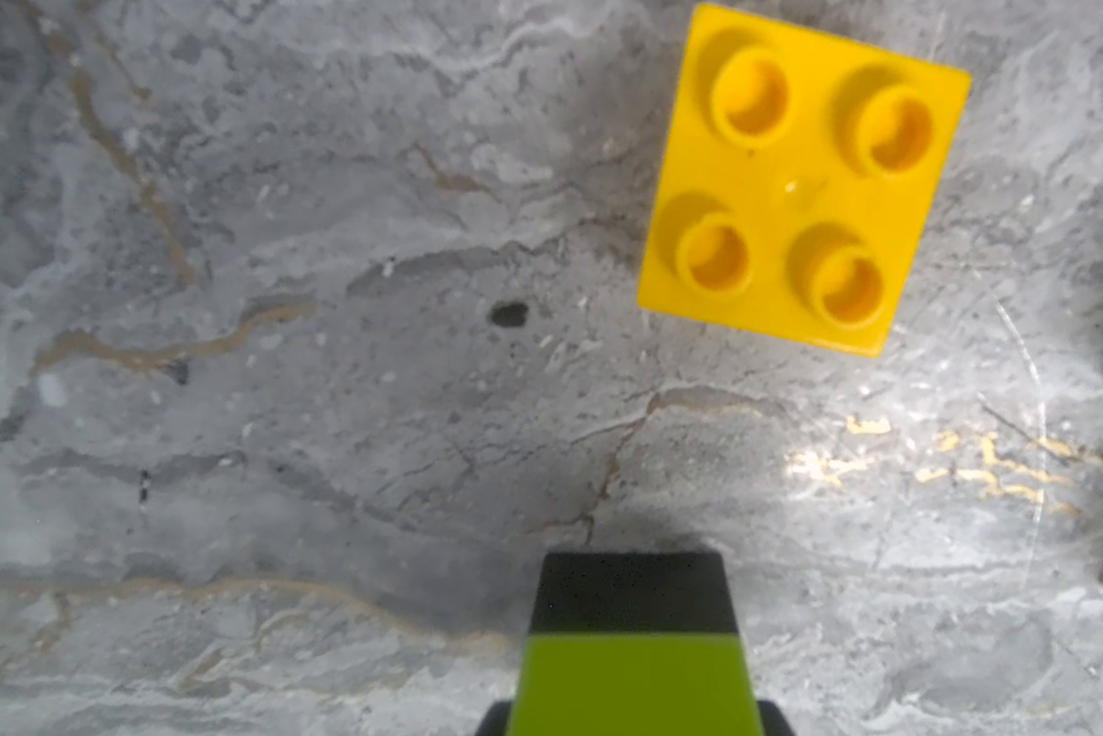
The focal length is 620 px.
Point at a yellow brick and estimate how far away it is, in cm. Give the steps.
Position in the image: (812, 127)
Endpoints: (665, 153), (926, 218)
Apparent size = √((926 - 665)² + (218 - 153)²) = 269 px
Real size ≈ 2.8 cm
Distance = focal length · real size / apparent size = 620 · 2.8 / 269 = 6.5 cm
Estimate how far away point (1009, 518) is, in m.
0.100
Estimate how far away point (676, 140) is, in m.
0.062
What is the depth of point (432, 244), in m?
0.085
